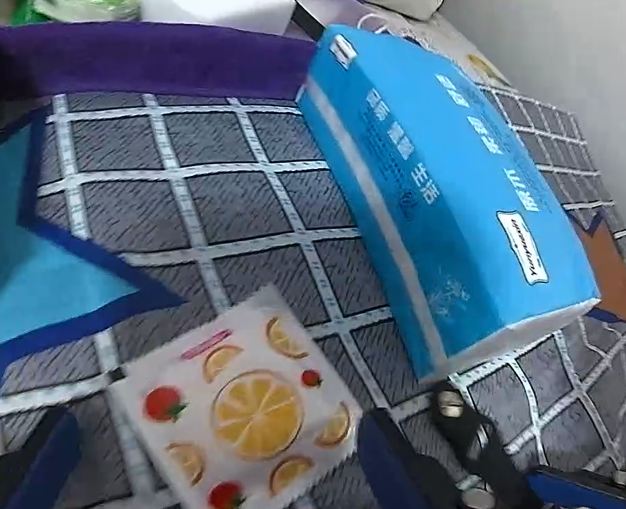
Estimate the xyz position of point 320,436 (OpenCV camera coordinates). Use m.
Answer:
(0.004, 0.057, 0.125)

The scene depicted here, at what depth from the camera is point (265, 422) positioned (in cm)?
12.0

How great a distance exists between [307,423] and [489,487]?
0.290 ft

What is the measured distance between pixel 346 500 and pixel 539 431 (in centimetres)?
11.4

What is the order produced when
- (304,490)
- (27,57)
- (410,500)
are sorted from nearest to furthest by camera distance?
(410,500)
(304,490)
(27,57)

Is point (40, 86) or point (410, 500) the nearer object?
point (410, 500)

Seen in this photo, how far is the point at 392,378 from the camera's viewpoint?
153mm

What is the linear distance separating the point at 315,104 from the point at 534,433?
0.191 metres

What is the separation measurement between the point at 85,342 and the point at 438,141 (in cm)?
14.2

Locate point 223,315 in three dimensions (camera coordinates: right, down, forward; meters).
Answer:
(-0.030, 0.020, 0.138)

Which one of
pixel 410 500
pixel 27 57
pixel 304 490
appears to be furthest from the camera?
pixel 27 57

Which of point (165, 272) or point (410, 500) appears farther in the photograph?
point (165, 272)

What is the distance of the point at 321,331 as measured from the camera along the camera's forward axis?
153 millimetres

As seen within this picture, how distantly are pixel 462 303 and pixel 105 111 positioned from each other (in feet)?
0.542

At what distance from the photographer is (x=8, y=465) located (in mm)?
64

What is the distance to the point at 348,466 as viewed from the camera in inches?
4.93

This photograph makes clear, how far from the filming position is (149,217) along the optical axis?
148 millimetres

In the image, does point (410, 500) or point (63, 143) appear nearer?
point (410, 500)

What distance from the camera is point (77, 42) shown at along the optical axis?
0.146 metres

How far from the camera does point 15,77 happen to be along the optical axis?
0.142 meters

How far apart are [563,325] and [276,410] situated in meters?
0.135

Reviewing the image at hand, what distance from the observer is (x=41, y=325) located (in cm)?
11.0

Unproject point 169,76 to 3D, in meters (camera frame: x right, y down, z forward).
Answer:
(-0.064, -0.087, 0.180)
